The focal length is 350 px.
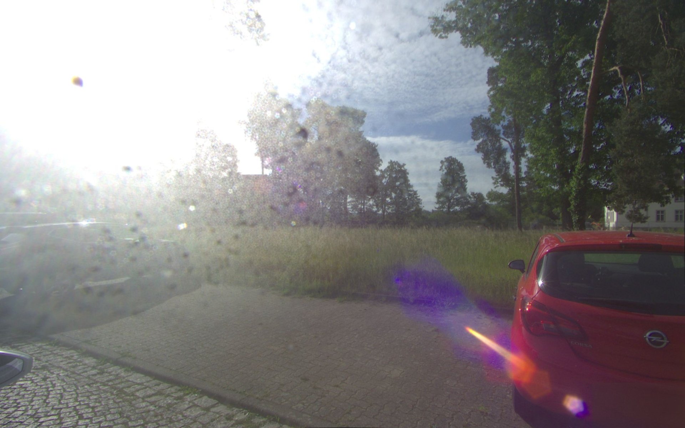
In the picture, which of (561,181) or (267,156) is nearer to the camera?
(561,181)

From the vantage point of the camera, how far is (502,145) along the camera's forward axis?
145ft

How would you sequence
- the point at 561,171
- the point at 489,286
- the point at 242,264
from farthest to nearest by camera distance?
the point at 561,171, the point at 242,264, the point at 489,286

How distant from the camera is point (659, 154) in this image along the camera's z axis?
56.6ft

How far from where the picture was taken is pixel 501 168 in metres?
43.6

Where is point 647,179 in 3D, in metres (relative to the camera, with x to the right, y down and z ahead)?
(14.30, -1.85, 16.45)

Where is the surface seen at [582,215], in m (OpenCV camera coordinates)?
(14.59, -0.31, 21.32)

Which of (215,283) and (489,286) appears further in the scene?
(215,283)

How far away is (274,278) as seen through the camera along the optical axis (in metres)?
8.79

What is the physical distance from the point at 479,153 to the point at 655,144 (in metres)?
29.6

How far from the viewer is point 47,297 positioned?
7.14 m

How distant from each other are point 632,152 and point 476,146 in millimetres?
28225

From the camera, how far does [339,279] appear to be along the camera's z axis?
317 inches

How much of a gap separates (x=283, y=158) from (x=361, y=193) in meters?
13.2

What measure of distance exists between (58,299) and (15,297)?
3.79 ft

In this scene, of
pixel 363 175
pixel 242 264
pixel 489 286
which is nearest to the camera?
pixel 489 286

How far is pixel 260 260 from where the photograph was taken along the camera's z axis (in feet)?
33.0

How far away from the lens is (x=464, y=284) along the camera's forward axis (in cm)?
706

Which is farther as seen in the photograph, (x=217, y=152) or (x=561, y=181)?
(x=217, y=152)

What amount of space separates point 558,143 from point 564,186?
3.18 metres

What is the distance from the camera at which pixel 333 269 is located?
8500 mm

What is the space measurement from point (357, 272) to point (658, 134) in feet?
55.8

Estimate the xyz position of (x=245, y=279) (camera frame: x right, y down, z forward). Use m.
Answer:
(-2.53, 1.47, 9.10)
